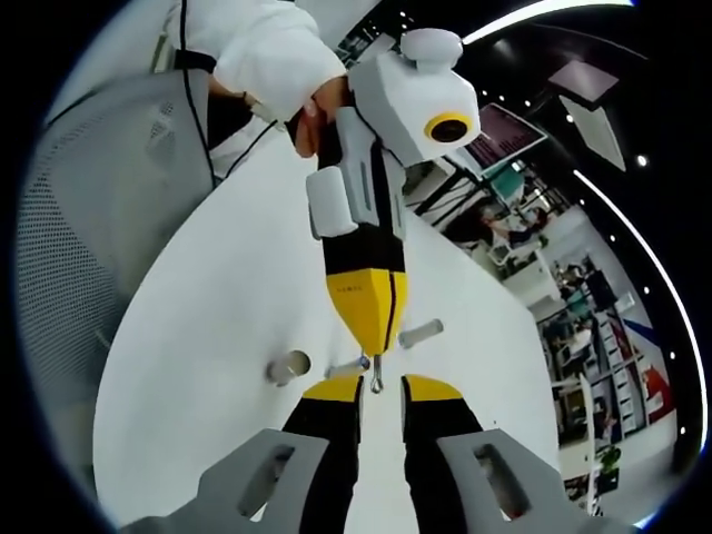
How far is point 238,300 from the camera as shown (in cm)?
21.5

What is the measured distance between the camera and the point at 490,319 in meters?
0.558

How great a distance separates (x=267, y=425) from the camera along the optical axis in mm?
166

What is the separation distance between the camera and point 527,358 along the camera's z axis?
0.624 meters

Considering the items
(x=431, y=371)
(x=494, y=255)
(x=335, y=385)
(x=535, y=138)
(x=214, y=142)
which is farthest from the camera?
(x=494, y=255)

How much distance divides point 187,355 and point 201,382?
27mm

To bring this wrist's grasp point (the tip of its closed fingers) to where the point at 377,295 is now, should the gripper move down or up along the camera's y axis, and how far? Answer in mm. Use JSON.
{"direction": "up", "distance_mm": 51}

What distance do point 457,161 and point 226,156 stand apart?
74.8cm

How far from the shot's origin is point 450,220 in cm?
225.5

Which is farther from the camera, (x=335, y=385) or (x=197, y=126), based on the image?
(x=197, y=126)

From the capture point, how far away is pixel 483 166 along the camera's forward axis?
21.02 inches

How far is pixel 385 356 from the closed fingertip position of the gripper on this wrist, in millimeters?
176

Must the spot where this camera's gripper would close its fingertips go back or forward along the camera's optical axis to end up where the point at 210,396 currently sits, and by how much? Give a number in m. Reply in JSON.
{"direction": "forward", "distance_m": 0.023}

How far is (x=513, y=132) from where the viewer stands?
0.500 meters

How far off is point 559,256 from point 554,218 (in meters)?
0.937

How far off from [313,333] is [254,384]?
0.090 metres

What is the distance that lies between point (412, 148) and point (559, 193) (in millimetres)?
6380

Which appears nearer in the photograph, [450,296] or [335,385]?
[335,385]

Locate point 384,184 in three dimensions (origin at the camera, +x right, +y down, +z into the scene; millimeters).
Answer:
(8, -56, 142)

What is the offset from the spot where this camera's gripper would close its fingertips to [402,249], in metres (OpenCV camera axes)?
(0.016, -0.076, 0.024)

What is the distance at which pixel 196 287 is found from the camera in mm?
190

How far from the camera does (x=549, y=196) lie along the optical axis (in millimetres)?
4345

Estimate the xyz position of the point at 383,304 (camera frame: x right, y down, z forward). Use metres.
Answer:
(0.006, 0.015, 0.112)

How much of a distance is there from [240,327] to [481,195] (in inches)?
86.18

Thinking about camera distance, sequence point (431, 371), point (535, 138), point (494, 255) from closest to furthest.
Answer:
1. point (431, 371)
2. point (535, 138)
3. point (494, 255)

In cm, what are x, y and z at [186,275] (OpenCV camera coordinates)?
(-18.9, 0.3, 18.7)
